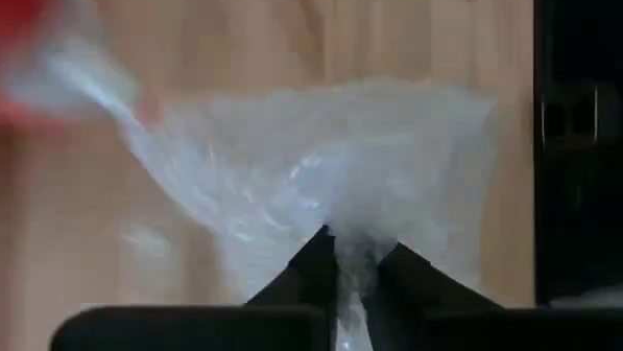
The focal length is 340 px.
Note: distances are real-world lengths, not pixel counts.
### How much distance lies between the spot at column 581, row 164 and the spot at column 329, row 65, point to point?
23.2 cm.

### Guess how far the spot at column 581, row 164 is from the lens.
28.3 cm.

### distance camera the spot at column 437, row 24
29.1 cm.

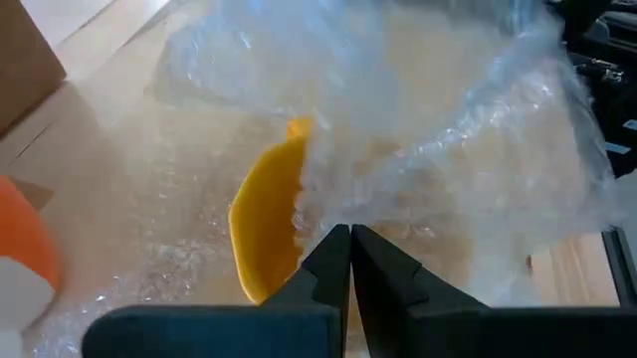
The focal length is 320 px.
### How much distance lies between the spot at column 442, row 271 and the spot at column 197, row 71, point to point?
26.1 cm.

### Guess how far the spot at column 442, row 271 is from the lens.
21.5 cm.

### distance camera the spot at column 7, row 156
22.0 cm.

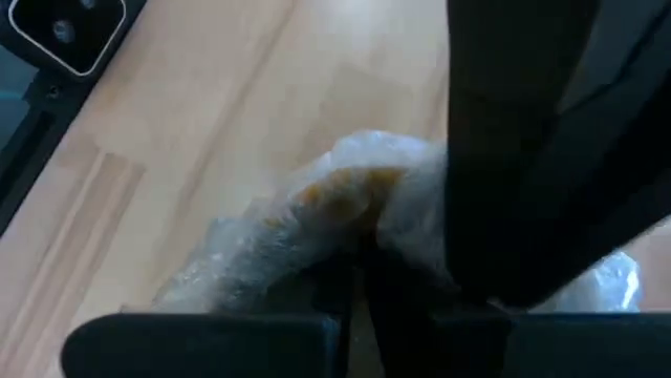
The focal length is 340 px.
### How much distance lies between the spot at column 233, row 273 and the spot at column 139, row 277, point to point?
5.8 cm.

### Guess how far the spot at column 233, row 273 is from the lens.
7.6 cm.

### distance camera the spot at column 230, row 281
7.6 cm.

